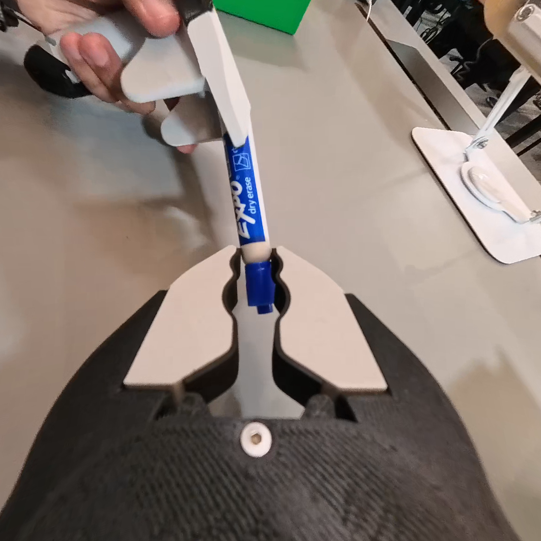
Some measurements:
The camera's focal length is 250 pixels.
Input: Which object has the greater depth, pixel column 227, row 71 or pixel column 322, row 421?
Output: Pixel column 227, row 71.
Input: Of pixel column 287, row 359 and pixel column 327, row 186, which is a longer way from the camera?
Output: Pixel column 327, row 186.
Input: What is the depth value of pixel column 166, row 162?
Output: 7.9 inches.
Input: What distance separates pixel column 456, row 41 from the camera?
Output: 69.3 inches.
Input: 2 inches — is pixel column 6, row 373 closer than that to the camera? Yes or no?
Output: No.
